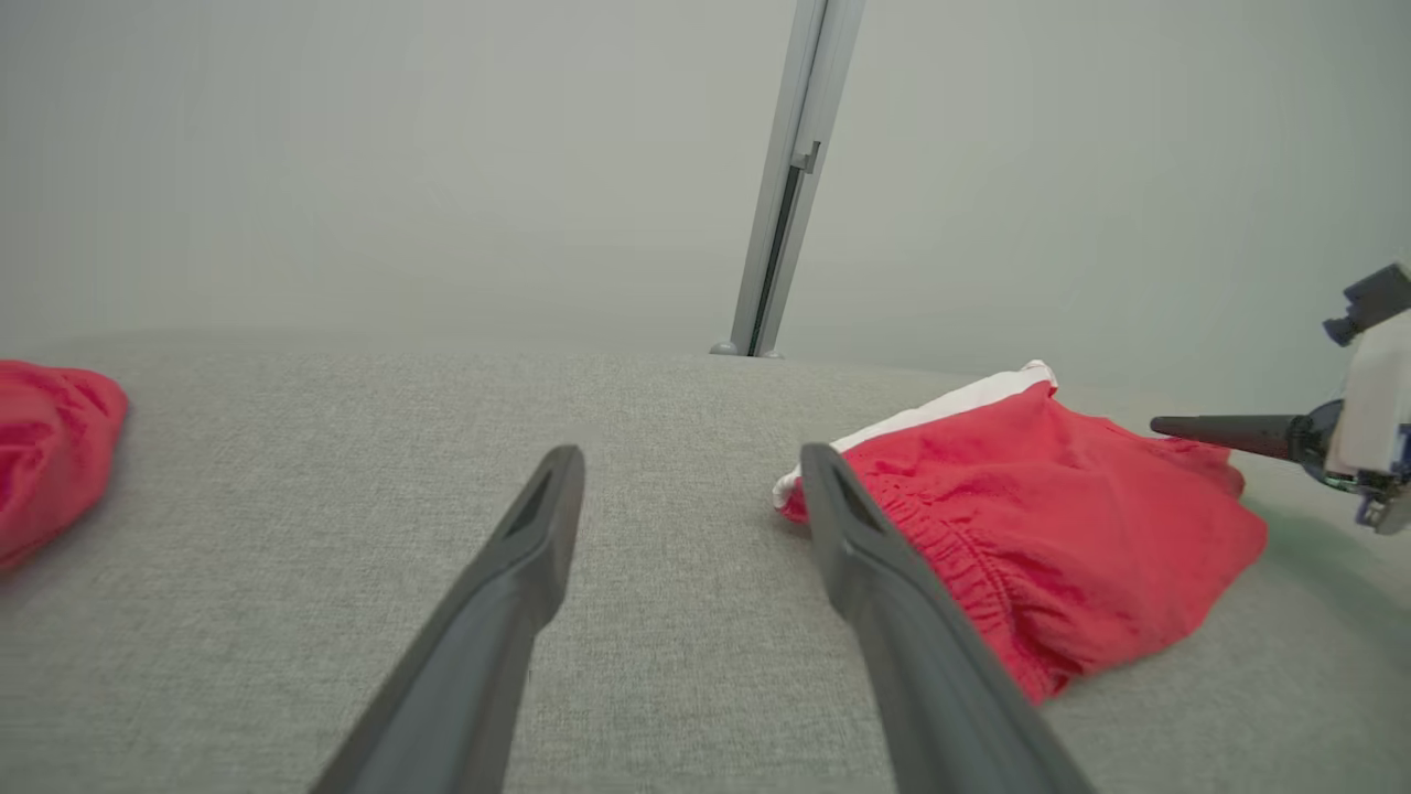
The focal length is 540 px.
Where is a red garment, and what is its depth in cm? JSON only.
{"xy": [1080, 527], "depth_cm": 21.9}
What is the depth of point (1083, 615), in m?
0.18
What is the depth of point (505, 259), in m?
0.65
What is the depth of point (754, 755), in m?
0.16
